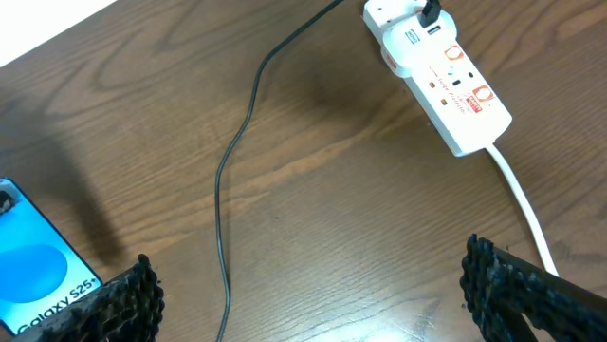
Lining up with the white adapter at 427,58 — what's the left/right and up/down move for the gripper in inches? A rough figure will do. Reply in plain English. The end effector points straight at the white adapter at 427,58 after shifting 5 inches to the right and 2 inches up.
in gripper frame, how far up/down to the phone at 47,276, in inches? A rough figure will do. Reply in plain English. For the arm to point straight at the phone at 47,276, its up/down shift in the gripper frame is 6 inches down.
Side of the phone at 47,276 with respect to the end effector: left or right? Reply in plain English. The phone at 47,276 lies to the gripper's left.
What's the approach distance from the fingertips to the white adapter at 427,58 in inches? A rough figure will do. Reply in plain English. Measured along the approach axis, the fingertips are short of the white adapter at 427,58 by 10 inches.
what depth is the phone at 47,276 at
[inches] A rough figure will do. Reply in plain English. The camera is separated from the phone at 47,276 by 11 inches.
